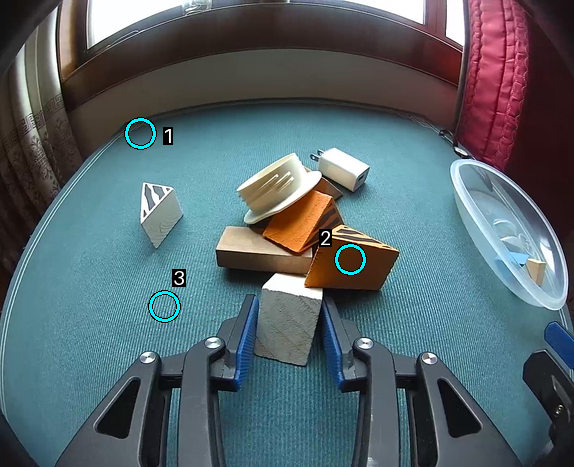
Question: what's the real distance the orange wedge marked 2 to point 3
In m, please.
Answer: 0.118

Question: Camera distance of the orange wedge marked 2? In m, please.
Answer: 0.113

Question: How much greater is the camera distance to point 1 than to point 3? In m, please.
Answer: 0.198

